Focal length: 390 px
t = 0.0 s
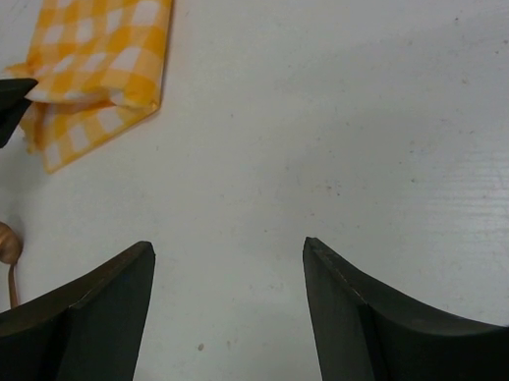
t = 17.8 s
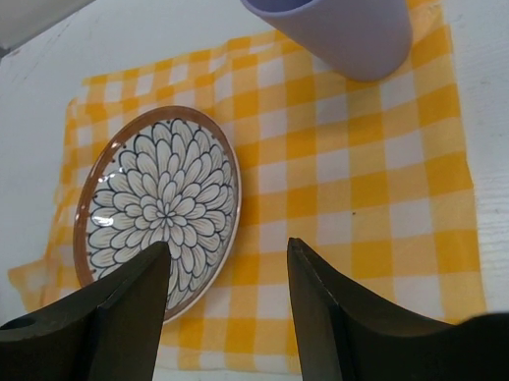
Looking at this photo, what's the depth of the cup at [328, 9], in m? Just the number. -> 0.203
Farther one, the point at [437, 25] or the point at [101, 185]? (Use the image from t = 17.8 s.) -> point at [101, 185]
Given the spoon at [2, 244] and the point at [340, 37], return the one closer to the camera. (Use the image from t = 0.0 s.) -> point at [340, 37]
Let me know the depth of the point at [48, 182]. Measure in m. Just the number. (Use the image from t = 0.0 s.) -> 0.428
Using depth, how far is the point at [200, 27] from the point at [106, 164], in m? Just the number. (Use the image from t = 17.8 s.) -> 0.186
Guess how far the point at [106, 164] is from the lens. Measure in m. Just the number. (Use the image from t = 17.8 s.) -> 0.405
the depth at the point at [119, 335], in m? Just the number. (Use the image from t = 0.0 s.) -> 0.105
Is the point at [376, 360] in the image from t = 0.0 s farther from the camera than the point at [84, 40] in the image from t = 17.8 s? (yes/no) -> No.
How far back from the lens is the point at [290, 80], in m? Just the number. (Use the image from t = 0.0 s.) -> 0.284
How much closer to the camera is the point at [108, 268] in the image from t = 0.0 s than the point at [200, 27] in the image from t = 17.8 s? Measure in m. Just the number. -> 0.328
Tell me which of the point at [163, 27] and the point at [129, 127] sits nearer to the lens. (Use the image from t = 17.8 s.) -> point at [129, 127]
